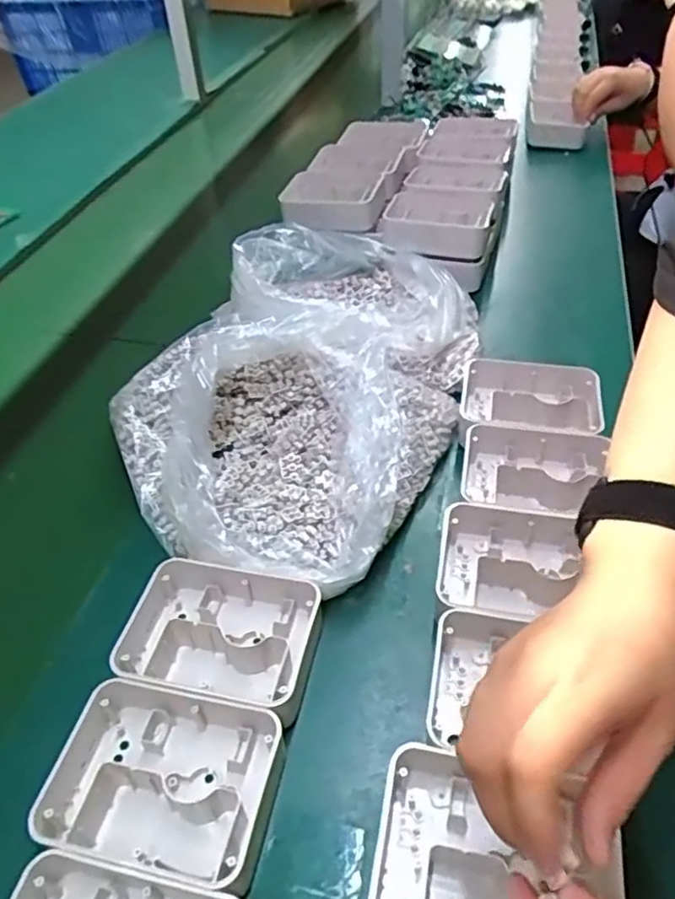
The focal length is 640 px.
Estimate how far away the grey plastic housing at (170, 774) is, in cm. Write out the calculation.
Opposite edges: (58, 757), (268, 813)
Actual span ≈ 13.4 cm
Span in the image = √((268 - 58)² + (813 - 757)²) = 217 px
Depth = focal length · actual span / span in the image = 640 · 13.4 / 217 = 39.5 cm
